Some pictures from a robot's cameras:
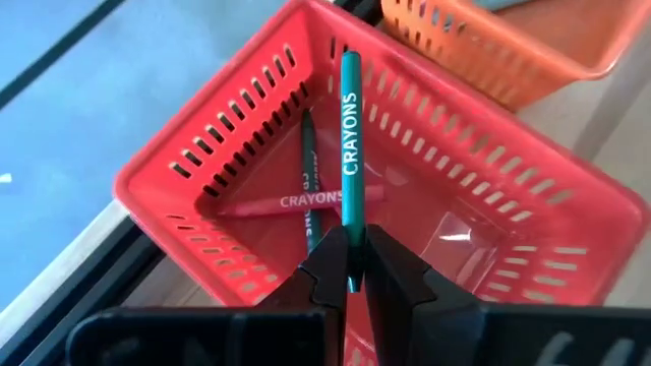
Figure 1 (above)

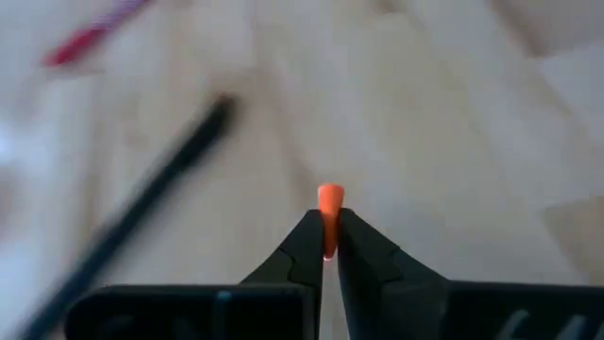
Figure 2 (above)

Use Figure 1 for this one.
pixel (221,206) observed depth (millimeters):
172
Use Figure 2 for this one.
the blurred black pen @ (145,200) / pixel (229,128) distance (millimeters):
52
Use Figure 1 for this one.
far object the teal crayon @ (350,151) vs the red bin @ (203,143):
red bin
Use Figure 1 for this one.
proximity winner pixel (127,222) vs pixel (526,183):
pixel (526,183)
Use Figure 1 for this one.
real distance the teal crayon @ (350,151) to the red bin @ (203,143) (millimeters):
73
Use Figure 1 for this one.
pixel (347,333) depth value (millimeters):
154
